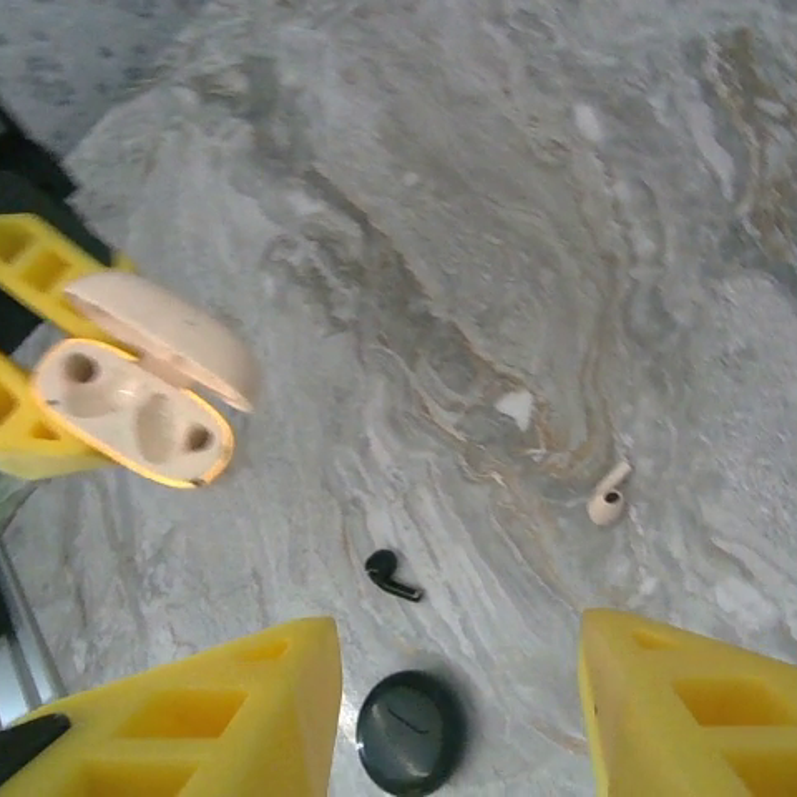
Would you disagree or agree that, from the camera's view, the small cream earbud at column 606, row 505 is not on the gripper's left? Answer in JSON.

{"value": "agree"}

Turning the image 90 degrees clockwise, in which half would the small cream earbud at column 606, row 505 land, top or bottom? Answer in JSON.

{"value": "bottom"}

